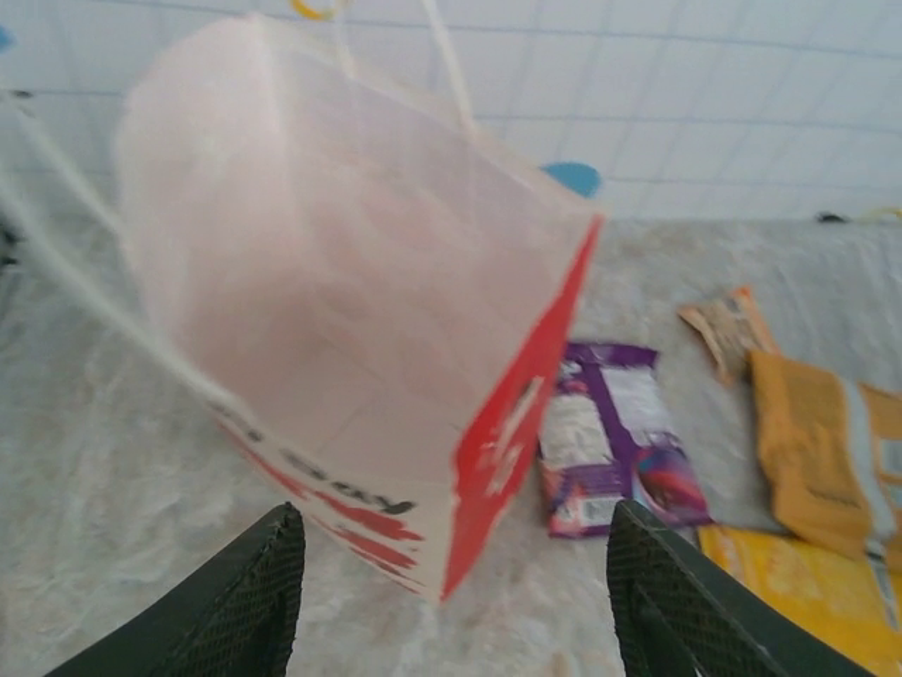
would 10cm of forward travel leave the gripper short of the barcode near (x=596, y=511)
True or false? true
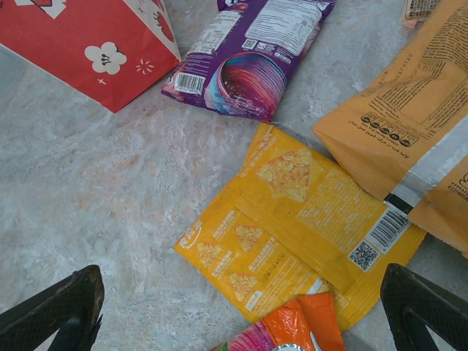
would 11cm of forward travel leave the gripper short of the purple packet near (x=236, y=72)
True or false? true
